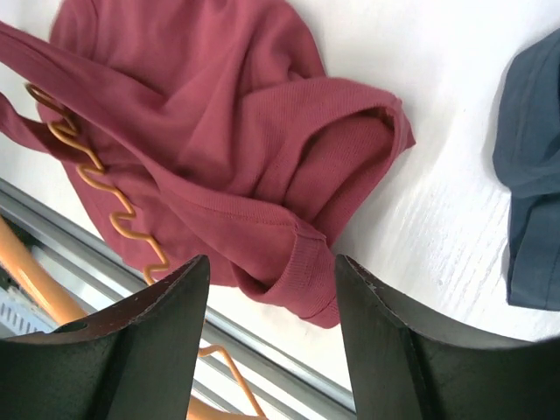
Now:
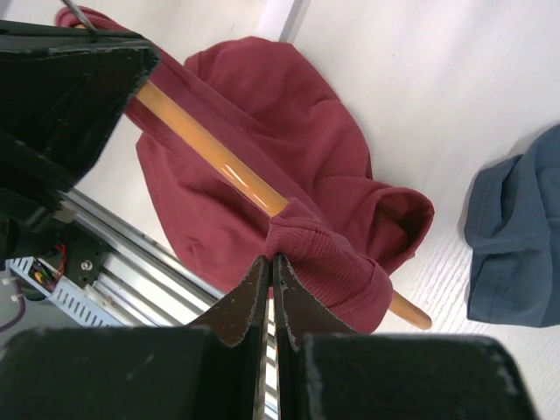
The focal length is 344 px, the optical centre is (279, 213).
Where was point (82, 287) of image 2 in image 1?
[6, 289]
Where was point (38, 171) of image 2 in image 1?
moved
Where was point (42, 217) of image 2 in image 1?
moved
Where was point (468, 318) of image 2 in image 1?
[509, 302]
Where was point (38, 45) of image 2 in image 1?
moved
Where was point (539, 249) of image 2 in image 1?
out of view
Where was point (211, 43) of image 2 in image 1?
out of view
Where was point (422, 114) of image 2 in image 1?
out of view
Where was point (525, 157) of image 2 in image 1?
out of view
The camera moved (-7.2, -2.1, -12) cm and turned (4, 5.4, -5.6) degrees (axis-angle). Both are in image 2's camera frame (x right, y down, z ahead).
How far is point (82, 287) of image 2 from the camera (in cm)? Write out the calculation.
Match in image 1: (6, 289)
Lens distortion: small
With the camera's turn undone = (6, 289) rotated by (-4, -5.4, 5.6) degrees = (-65, 291)
Parallax in x = -65 - 82 = -147 px
Pixels from centre = -65 - 279 = -344 px
Depth = (focal length * move right - pixels from centre * move ahead) / parallax = (344 * (-7.2) - (-344) * (-12)) / (-147) = (-2476.8 - 4128) / (-147) = -6604.8 / (-147) = 44.9 cm
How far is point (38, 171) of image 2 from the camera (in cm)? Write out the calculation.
Match in image 1: it moved, so can't triangulate
Estimated depth ≈ 14.9 cm
